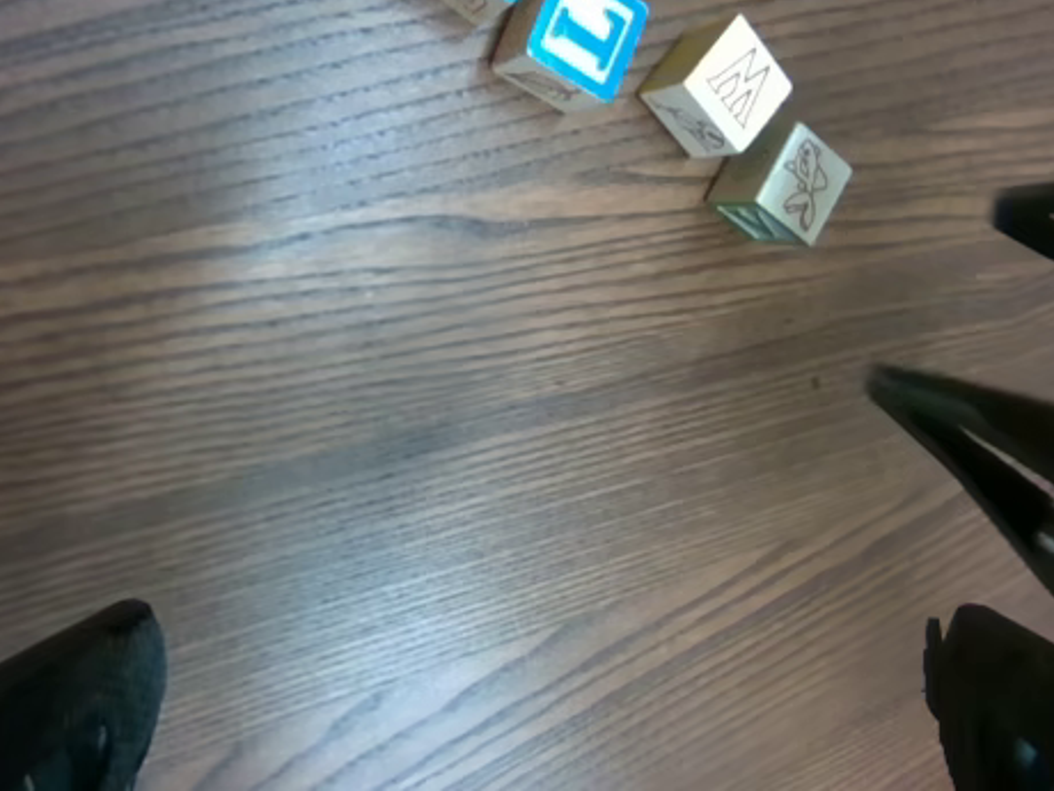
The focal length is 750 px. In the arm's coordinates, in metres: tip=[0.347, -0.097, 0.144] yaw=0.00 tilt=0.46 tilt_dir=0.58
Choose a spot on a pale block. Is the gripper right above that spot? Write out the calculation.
Pale block: pixel (716, 88)
Spot straight below the gripper: (350, 389)
Gap right in the picture: about 0.108 m
Gap up in the picture: about 0.093 m
Picture right, in the arm's axes = (cos(yaw), sin(yaw)) = (cos(0.00), sin(0.00)) = (1.000, 0.000)
Picture up, in the arm's axes = (-sin(yaw), cos(yaw)) = (0.000, 1.000)
Move = gap right * picture right + gap up * picture up = 0.108 * (1.000, 0.000) + 0.093 * (0.000, 1.000) = (0.108, 0.093) m
New position = tip + move = (0.347, -0.097) + (0.108, 0.093) = (0.455, -0.004) m
Distance to move = sqrt(0.108^2 + 0.093^2) = 0.143 m
Lined up (within 0.02 m)? 0.143 >= 0.02, so no
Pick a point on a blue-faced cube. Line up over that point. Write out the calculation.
Blue-faced cube: pixel (573, 30)
Spot straight below the gripper: (350, 389)
Gap right in the picture: about 0.060 m
Gap up in the picture: about 0.104 m
Picture right, in the arm's axes = (cos(yaw), sin(yaw)) = (cos(0.00), sin(0.00)) = (1.000, 0.000)
Picture up, in the arm's axes = (-sin(yaw), cos(yaw)) = (0.000, 1.000)
Move = gap right * picture right + gap up * picture up = 0.060 * (1.000, 0.000) + 0.104 * (0.000, 1.000) = (0.060, 0.104) m
New position = tip + move = (0.347, -0.097) + (0.060, 0.104) = (0.407, 0.007) m
Distance to move = sqrt(0.060^2 + 0.104^2) = 0.120 m
Lined up before the move (within 0.02 m)? 0.120 >= 0.02, so no
